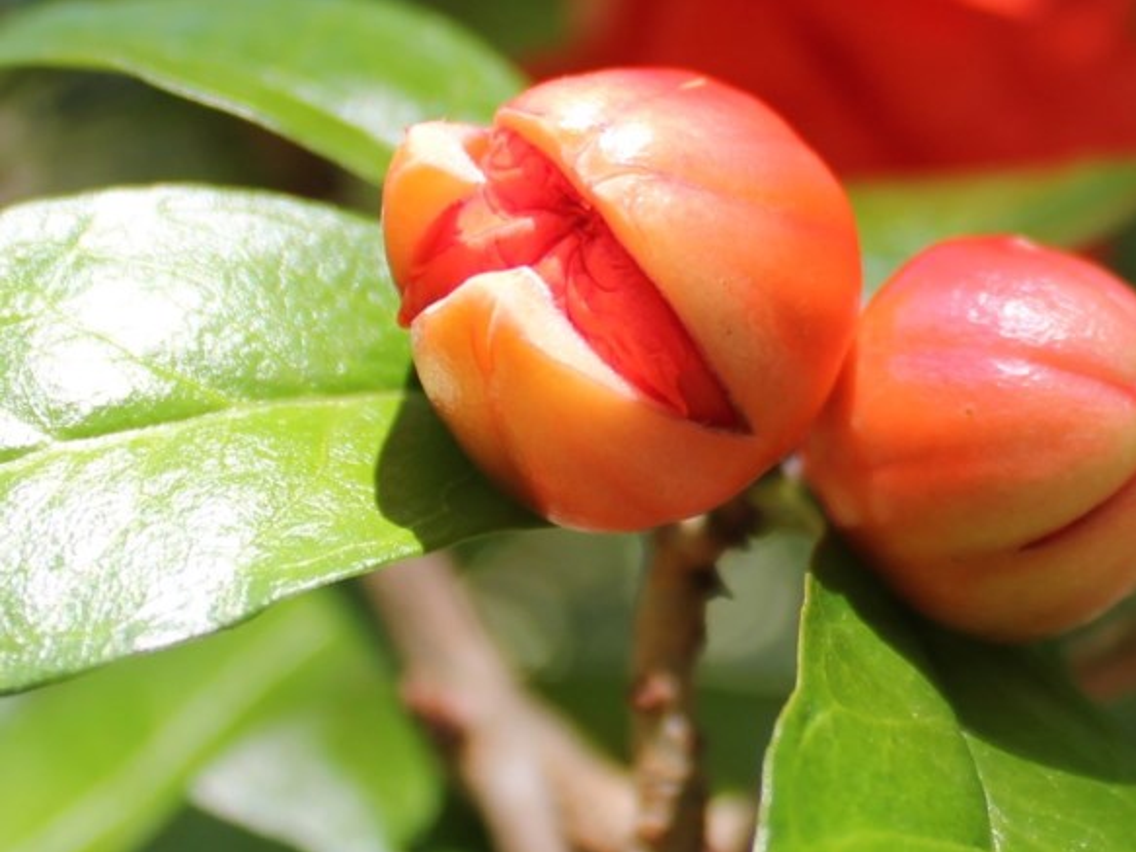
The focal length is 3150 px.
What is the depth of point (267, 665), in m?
0.192
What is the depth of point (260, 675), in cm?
19.2
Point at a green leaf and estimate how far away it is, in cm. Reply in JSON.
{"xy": [1002, 207], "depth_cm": 16.7}
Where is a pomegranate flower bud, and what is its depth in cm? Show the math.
Position in the image: (622, 289)
Opposite edges: (384, 188), (833, 383)
Span in the image = √((833 - 384)² + (383 - 188)²) = 490 px
Physical span ≈ 1.7 cm
Depth = focal length × physical span / span in the image = 3150 × 1.7 / 490 = 10.9 cm
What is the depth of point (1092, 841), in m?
0.115
